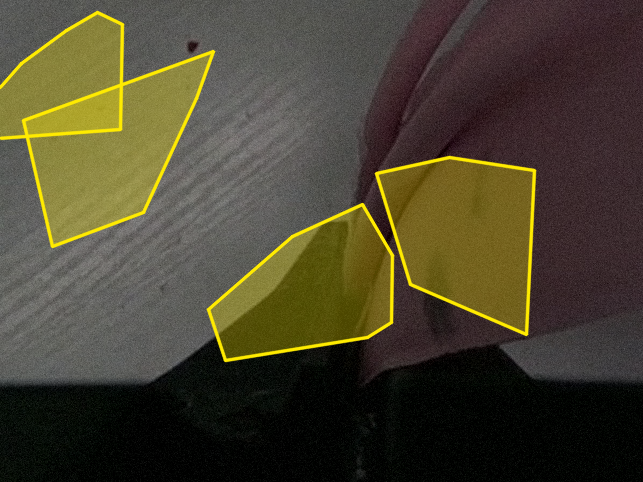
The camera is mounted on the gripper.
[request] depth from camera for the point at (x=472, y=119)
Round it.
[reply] About 10 cm.
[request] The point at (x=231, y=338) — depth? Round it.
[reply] About 10 cm.
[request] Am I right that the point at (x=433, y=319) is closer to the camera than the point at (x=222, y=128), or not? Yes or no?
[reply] Yes.
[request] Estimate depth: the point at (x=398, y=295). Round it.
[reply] About 10 cm.
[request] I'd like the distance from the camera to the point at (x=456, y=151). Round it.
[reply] About 10 cm.
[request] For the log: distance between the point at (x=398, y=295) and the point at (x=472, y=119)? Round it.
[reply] About 2 cm.
